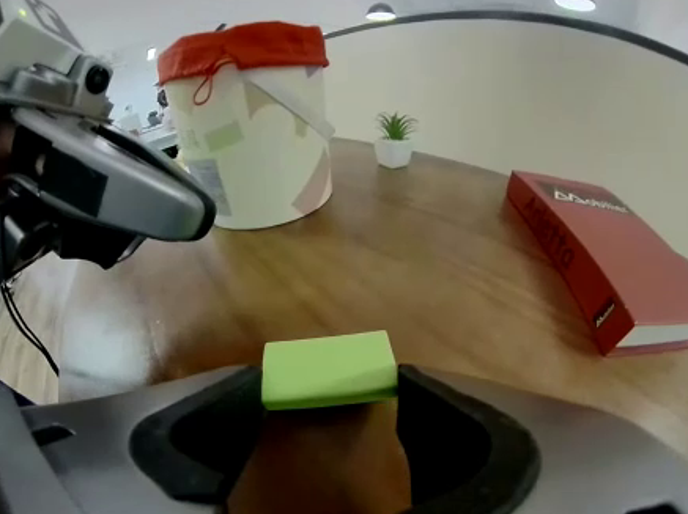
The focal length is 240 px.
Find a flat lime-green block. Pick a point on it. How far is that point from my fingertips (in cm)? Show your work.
Where the fingertips would meet: pixel (317, 361), depth ≈ 10.7 cm
Flat lime-green block: pixel (329, 368), depth ≈ 9.4 cm
Ahead = object depth - fingertip depth = 9.4 - 10.7 = -1.3 cm
Right of the fingertips ≈ 0.6 cm
Down from the fingertips ≈ -0.3 cm
Total distance = √(ahead² + right² + down²) = √((-1.3)² + 0.6² + (-0.3)²) = 1.5 cm
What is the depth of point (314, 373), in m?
0.09
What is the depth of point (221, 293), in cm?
17.9
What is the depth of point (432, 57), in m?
0.34
